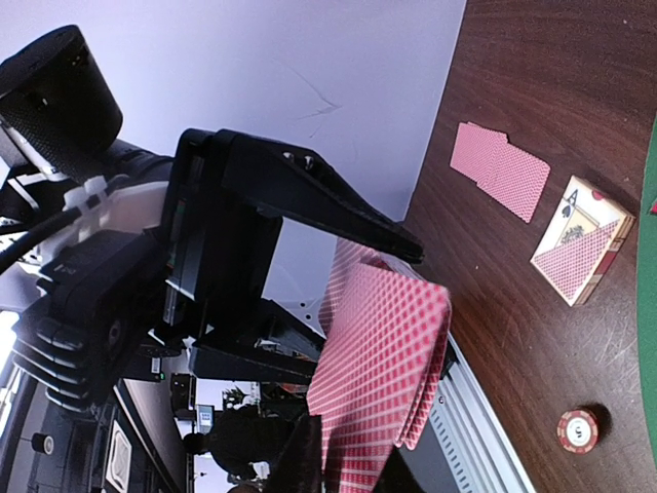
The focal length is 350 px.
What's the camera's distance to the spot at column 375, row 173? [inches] roughly 23.8 inches
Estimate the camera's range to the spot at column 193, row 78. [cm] roughly 45.1 centimeters
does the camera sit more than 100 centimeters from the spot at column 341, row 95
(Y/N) N
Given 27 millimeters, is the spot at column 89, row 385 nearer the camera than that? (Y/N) N
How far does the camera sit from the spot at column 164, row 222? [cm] roughly 13.1 centimeters
